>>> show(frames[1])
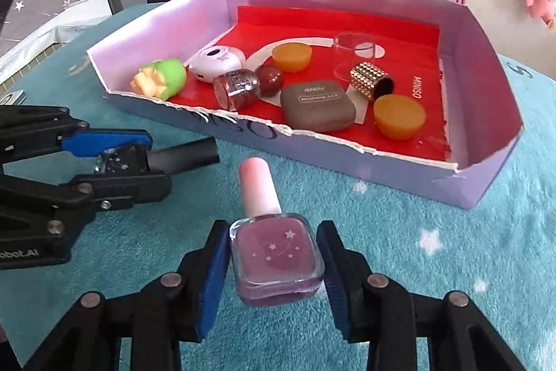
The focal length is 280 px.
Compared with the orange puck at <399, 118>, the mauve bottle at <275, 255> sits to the left in the photo.
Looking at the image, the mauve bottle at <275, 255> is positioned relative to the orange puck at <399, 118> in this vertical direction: down.
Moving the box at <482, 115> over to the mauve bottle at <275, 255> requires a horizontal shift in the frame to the left.
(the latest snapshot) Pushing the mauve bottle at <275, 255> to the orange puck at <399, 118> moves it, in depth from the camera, farther
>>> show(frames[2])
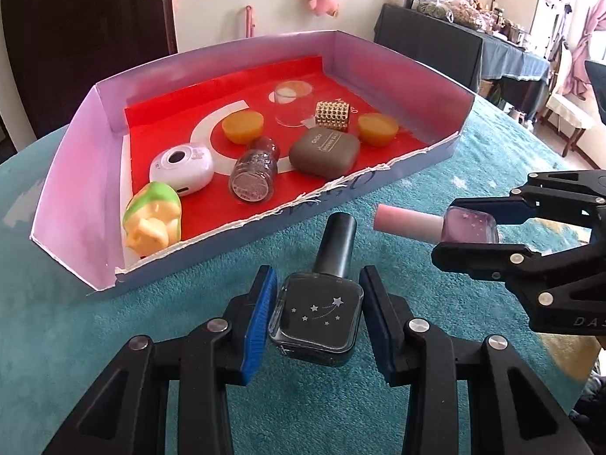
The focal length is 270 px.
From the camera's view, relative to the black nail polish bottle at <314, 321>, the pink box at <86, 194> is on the left.
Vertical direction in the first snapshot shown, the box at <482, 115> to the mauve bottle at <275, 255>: down.
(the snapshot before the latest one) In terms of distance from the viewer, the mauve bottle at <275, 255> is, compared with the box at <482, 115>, closer.
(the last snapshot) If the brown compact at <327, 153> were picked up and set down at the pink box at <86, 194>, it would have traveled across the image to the left.
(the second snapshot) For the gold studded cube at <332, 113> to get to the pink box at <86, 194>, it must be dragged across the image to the left.
